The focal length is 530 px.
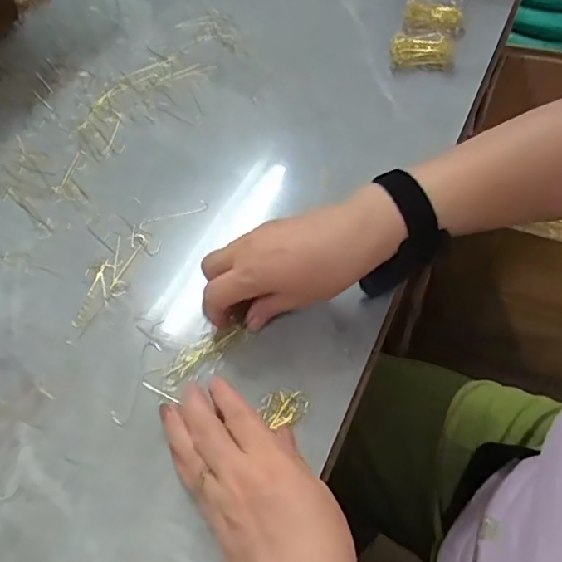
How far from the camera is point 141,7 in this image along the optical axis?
710 millimetres

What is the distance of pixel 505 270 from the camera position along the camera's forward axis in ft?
2.002

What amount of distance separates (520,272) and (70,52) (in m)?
0.612

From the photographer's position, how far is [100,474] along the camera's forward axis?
1.201ft

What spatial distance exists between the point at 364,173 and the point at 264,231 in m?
0.180

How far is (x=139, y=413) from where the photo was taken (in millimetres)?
389

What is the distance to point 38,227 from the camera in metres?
0.492

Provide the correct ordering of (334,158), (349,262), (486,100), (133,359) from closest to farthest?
(349,262) → (133,359) → (334,158) → (486,100)

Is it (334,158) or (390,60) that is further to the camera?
(390,60)

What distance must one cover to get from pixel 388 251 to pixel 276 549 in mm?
184

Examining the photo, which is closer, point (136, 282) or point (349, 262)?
point (349, 262)

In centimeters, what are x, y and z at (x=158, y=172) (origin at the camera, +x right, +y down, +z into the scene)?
(-12.4, -11.2, 53.5)

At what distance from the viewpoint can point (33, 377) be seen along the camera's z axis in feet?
1.326

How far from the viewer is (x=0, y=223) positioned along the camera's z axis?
1.620 feet

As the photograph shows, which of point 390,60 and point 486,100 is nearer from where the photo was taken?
point 390,60

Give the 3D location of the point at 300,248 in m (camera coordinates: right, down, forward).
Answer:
(0.013, -0.022, 0.354)

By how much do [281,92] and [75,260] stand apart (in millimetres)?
300

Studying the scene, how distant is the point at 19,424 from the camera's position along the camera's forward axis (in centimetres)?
38.5

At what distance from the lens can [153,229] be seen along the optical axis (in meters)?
0.482

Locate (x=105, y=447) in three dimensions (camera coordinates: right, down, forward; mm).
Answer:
(-120, 113, 376)

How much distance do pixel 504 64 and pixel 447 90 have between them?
0.579 feet

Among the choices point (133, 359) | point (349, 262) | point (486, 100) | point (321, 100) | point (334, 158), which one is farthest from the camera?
point (486, 100)

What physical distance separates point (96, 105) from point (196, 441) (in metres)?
0.422
